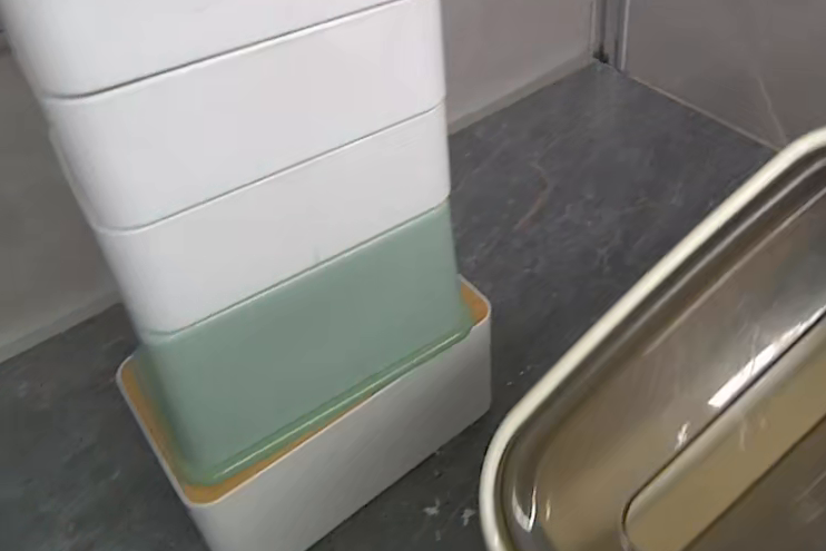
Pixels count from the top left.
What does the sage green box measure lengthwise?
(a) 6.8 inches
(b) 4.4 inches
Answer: (a)
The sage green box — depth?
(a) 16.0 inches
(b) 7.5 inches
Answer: (a)
